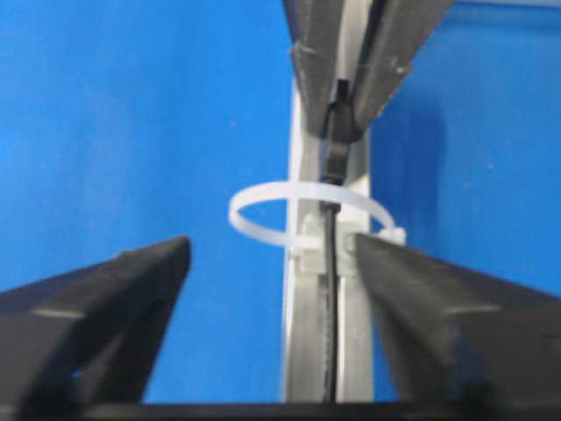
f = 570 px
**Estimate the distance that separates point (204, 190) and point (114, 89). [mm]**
68 millimeters

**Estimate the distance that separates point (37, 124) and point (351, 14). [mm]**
148 millimeters

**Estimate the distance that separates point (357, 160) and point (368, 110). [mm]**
47 millimeters

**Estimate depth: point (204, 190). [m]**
0.24 meters

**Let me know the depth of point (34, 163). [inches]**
10 inches

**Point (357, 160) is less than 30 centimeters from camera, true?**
yes

